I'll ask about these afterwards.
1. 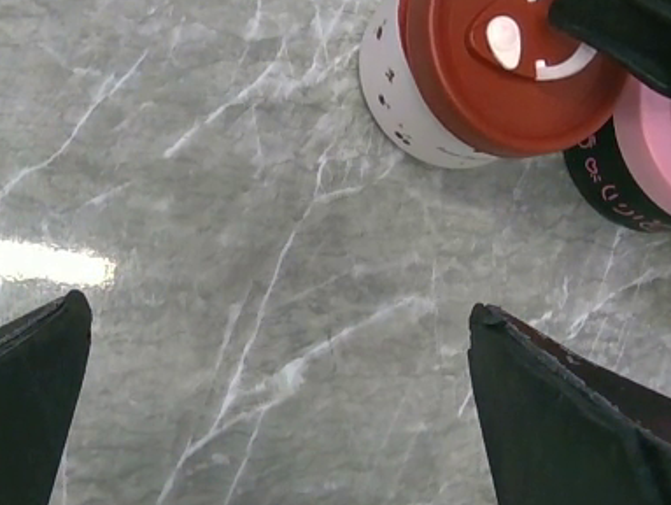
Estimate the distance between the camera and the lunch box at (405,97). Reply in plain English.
13.6 in.
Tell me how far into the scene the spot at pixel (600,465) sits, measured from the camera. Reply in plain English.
Estimated at 3.4 in.
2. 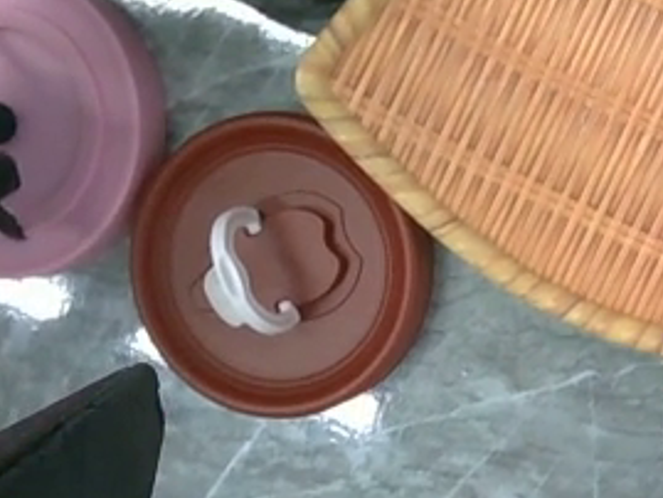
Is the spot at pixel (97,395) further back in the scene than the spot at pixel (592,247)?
No
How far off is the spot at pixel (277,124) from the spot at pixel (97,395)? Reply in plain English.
They're about 9.3 in apart.
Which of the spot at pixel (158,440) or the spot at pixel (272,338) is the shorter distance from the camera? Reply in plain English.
I'd say the spot at pixel (158,440).
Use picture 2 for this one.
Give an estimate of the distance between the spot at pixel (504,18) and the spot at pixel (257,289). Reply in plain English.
About 5.2 in.
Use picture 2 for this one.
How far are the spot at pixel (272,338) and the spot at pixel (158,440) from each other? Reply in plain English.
8.5 in
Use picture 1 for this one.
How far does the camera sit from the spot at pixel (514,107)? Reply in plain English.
Roughly 12.4 in from the viewpoint.
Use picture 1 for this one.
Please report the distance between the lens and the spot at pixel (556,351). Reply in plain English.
Looks like 4.6 in.
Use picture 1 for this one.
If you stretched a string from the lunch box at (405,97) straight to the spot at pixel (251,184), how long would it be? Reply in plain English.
Straight line: 3.6 in.
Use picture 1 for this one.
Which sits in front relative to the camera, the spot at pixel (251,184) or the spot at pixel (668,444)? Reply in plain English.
The spot at pixel (668,444) is nearer the lens.
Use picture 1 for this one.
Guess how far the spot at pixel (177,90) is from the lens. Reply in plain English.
Roughly 14.1 in from the viewpoint.
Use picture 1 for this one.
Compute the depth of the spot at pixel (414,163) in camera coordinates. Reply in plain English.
The spot at pixel (414,163) sits about 15.7 in away.
